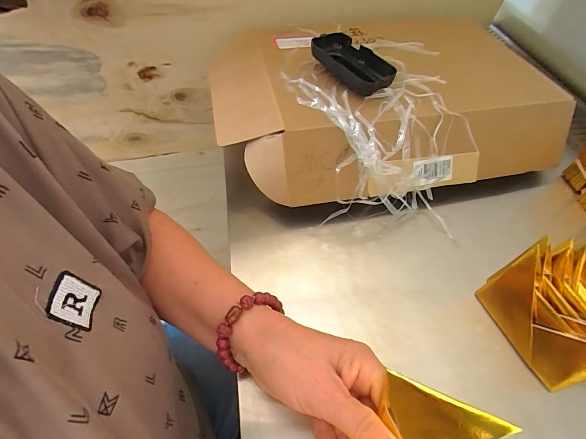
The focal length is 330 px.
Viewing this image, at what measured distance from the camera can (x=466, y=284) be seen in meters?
0.345

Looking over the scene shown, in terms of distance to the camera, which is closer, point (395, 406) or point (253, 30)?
point (395, 406)

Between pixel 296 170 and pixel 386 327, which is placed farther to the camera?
pixel 296 170

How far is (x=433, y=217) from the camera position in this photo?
0.390 meters

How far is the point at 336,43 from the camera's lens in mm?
426

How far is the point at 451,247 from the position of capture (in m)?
0.373

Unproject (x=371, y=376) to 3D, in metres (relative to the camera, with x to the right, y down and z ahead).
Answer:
(0.054, 0.108, 0.228)

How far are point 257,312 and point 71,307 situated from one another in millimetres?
124

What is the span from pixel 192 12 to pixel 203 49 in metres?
0.052

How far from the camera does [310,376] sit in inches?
8.51

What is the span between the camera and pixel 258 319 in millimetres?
253

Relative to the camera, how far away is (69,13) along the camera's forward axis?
17.95 inches

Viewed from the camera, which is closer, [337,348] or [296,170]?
[337,348]

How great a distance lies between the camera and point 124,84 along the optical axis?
560mm

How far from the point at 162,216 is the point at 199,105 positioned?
13.67 inches

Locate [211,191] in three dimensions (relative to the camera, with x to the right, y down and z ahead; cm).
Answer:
(-20.8, -7.1, 84.2)

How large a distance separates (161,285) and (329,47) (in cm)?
34.9

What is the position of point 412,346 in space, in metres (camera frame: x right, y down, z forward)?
(0.110, 0.117, 0.305)

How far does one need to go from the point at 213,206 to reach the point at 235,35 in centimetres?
45.8

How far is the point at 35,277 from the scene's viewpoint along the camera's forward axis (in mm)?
178

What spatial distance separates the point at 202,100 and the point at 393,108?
0.389 m

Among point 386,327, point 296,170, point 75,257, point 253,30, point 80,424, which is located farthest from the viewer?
point 253,30

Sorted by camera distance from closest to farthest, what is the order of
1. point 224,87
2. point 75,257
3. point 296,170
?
1. point 75,257
2. point 296,170
3. point 224,87
